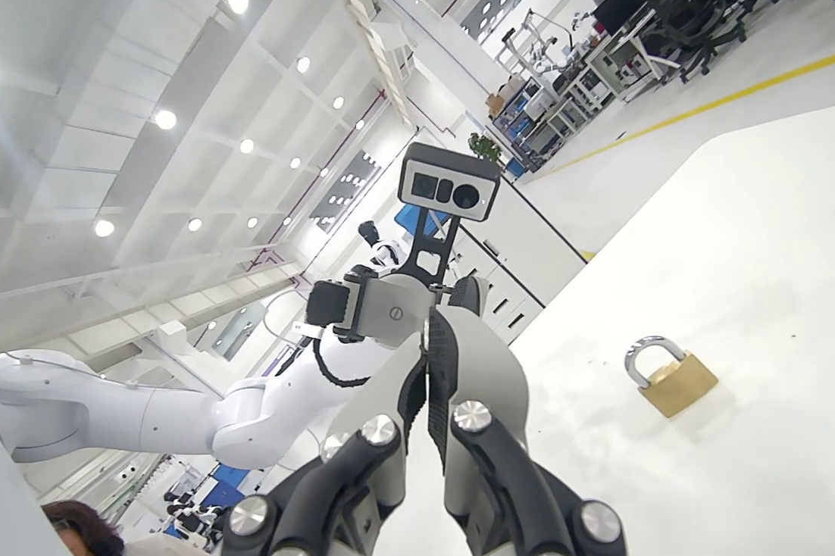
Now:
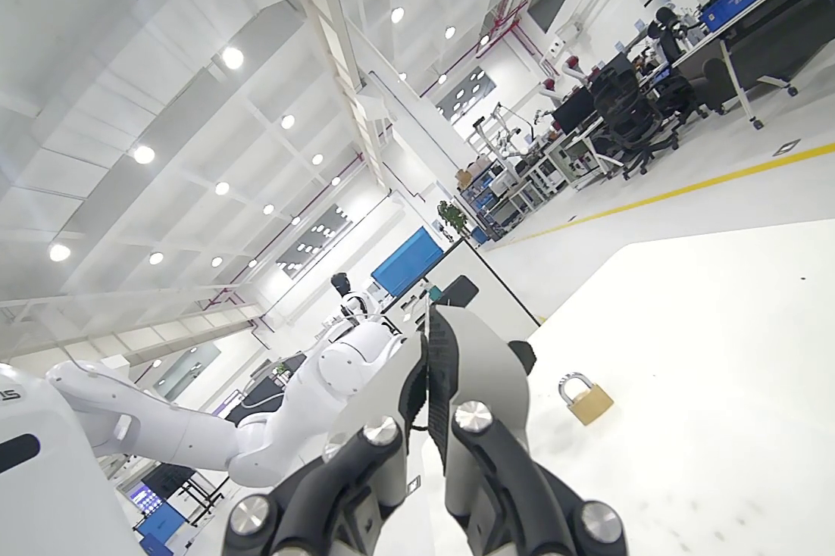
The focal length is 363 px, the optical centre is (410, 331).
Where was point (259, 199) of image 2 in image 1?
[285, 153]
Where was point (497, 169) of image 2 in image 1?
[532, 89]
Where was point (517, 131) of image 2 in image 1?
[553, 41]
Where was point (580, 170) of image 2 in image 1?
[628, 77]
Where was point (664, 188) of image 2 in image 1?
[731, 88]
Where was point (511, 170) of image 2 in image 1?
[548, 88]
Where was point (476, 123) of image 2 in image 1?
[505, 37]
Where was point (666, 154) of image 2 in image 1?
[731, 48]
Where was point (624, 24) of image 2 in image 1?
out of view
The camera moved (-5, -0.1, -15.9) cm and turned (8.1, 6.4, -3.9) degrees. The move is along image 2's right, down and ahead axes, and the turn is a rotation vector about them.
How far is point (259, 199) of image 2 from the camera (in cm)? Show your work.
Same point in image 1: (285, 153)
Lens distortion: small
Corrected for the turn = (285, 153) rotated by (-8.1, -6.4, 3.9) degrees = (257, 198)
Parallax in x = 257 - 259 = -2 px, too small to triangulate
Depth ~ 534.4 cm
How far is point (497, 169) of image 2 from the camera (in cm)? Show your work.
Same point in image 1: (532, 89)
Lens distortion: small
Corrected for the turn = (532, 89) rotated by (-8.1, -6.4, 3.9) degrees = (494, 169)
Parallax in x = 494 - 497 = -3 px, too small to triangulate
Depth ~ 615.9 cm
